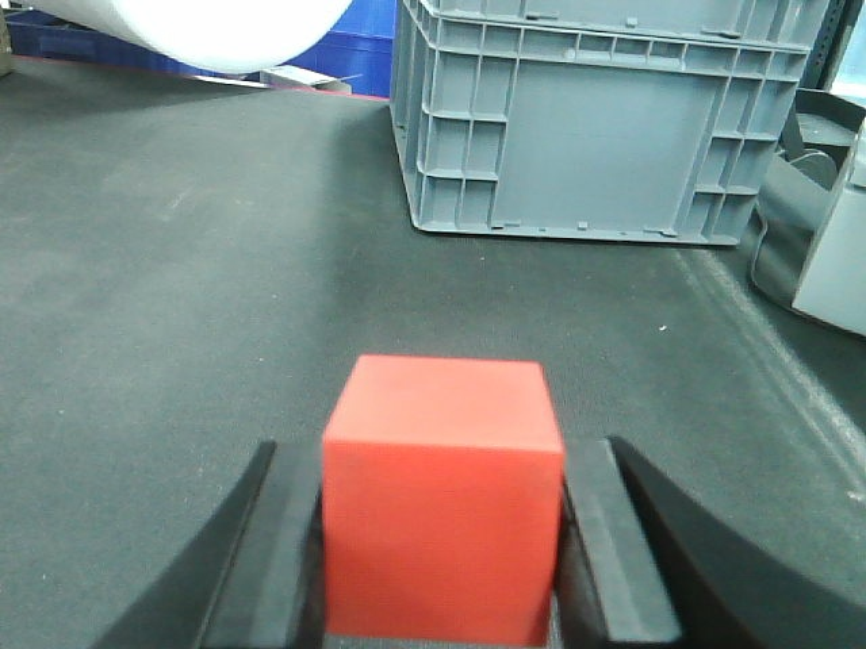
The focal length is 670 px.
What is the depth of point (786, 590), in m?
0.069
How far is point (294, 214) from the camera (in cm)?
75.8
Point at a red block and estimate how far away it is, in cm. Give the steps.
Position in the image: (443, 486)
Endpoints: (323, 492), (560, 506)
Size in pixels = √((560 − 323)² + (506 − 492)²) = 237 px
Physical size ≈ 3.3 cm
Distance from the camera = focal length × physical size ÷ size in pixels = 670 × 3.3 ÷ 237 = 9.3 cm
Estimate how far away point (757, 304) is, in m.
0.671
